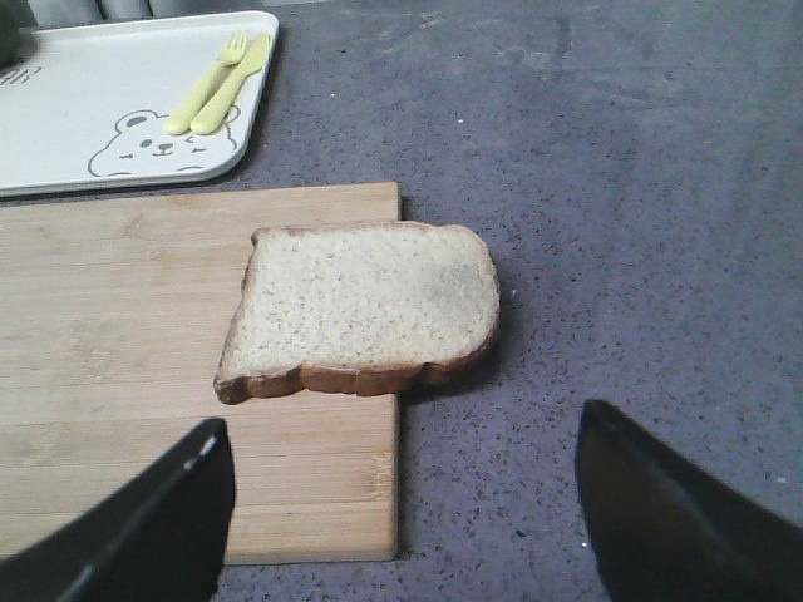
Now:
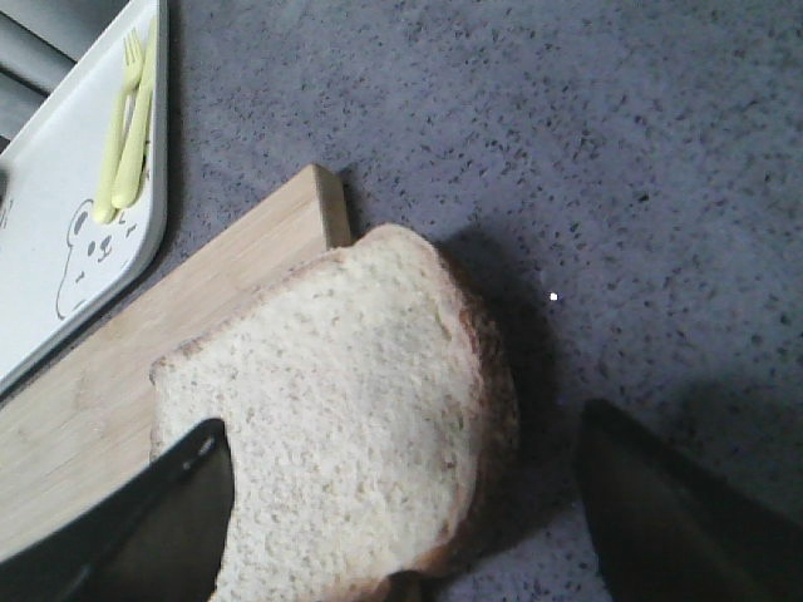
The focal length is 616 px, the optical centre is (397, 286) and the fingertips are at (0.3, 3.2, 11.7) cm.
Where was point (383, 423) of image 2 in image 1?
[436, 305]
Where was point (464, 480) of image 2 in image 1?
[478, 337]
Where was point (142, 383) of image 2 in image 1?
[209, 241]
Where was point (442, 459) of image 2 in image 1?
[467, 328]
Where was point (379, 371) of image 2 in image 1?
[439, 284]
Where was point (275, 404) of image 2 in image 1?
[362, 277]
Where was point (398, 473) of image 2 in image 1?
[440, 326]
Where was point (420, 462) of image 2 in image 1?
[455, 326]
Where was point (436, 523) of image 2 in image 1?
[457, 349]
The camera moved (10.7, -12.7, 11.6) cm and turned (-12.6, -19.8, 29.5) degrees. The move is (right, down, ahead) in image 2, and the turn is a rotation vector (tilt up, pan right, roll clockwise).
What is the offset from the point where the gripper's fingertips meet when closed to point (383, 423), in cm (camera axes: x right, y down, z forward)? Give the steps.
In image 1: (436, 305)
Lens distortion: small
With the camera's turn undone = (436, 305) rotated by (12.6, 19.8, -29.5) degrees = (626, 86)
Shift in y = 86 - 423 = -337 px
Pixels from centre = 86 - 286 = -200 px
Depth = (focal length * move down - pixels from centre * move ahead) / shift = (616 * (-12.7) - (-200) * 11.6) / (-337) = (-7823.2 - (-2320)) / (-337) = -5503.2 / (-337) = 16.3 cm
Right of the camera = (x - centre x) * depth / focal length = (383 - 397) * 16.3 / 616 = -0.4 cm
Down from the camera = (y - centre y) * depth / focal length = (423 - 286) * 16.3 / 616 = 3.6 cm
Offset = (right, down, depth) - fingertips = (-0.4, 3.6, 16.3) - (0.3, 3.2, 11.7) = (-0.7, 0.4, 4.6) cm
Is that point where the fingertips would close? no
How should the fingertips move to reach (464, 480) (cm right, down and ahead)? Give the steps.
In image 1: (478, 337)
Lens distortion: small
With the camera's turn undone = (478, 337) rotated by (12.6, 19.8, -29.5) degrees = (689, 91)
Shift in y = 91 - 480 = -389 px
Pixels from centre = 91 - 286 = -195 px
Depth = (focal length * move down - pixels from centre * move ahead) / shift = (616 * (-12.7) - (-195) * 11.6) / (-389) = (-7823.2 - (-2262)) / (-389) = -5561.2 / (-389) = 14.3 cm
Right of the camera = (x - centre x) * depth / focal length = (464 - 397) * 14.3 / 616 = 1.6 cm
Down from the camera = (y - centre y) * depth / focal length = (480 - 286) * 14.3 / 616 = 4.5 cm
Offset = (right, down, depth) - fingertips = (1.6, 4.5, 14.3) - (0.3, 3.2, 11.7) = (1.3, 1.3, 2.6) cm
Is that point where the fingertips would close? no
